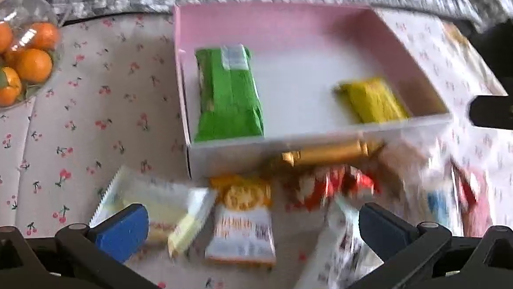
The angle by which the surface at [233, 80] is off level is 4°.
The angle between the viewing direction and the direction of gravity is 36°.
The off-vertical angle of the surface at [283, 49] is 89°.
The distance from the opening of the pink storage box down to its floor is 5 cm.
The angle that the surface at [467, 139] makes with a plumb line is 90°.
